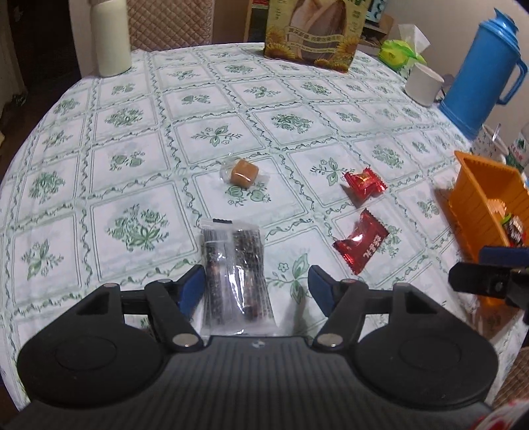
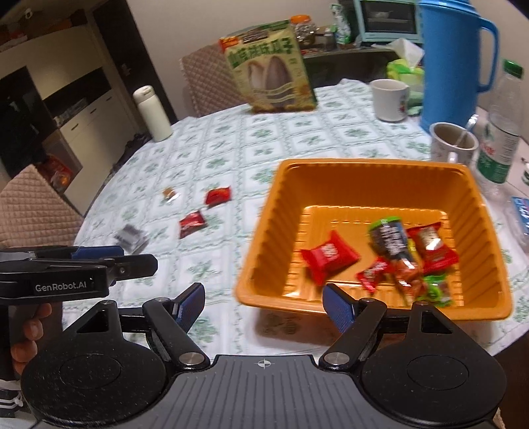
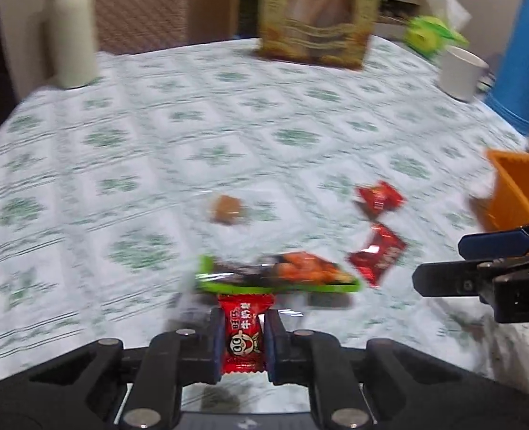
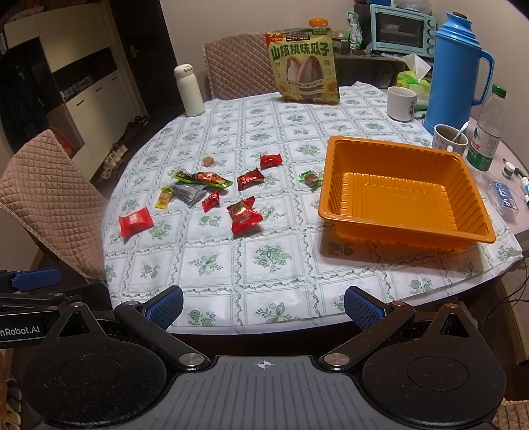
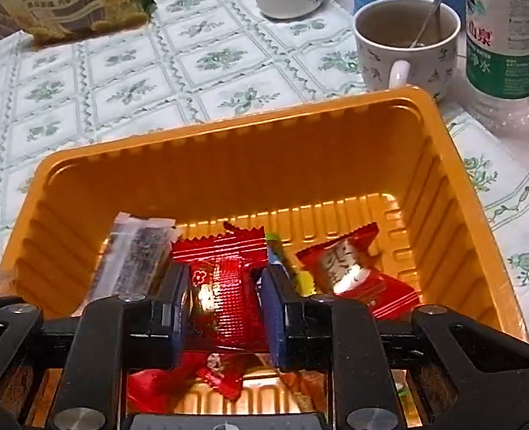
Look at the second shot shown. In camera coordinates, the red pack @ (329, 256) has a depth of 0.265 meters.
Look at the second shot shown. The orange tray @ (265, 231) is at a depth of 0.265 meters.
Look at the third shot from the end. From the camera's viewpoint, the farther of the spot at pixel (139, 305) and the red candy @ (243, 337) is the spot at pixel (139, 305).
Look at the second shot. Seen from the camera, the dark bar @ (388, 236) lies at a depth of 0.257 meters.
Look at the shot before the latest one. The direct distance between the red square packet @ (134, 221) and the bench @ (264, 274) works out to 0.272 meters.
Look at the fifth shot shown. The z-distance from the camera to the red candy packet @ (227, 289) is 0.139 meters.
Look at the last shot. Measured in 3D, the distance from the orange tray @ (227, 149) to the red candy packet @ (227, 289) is 0.195 meters.
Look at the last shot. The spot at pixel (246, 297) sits 0.138 meters from the camera.
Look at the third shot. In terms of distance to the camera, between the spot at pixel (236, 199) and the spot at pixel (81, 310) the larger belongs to the spot at pixel (236, 199).
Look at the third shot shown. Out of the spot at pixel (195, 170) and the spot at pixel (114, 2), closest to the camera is the spot at pixel (195, 170).
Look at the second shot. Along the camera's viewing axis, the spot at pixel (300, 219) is 0.341 meters out.
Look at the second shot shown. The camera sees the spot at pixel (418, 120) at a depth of 0.449 meters.
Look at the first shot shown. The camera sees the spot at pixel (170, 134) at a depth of 0.258 meters.
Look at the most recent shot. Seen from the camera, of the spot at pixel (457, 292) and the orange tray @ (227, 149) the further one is the orange tray @ (227, 149).
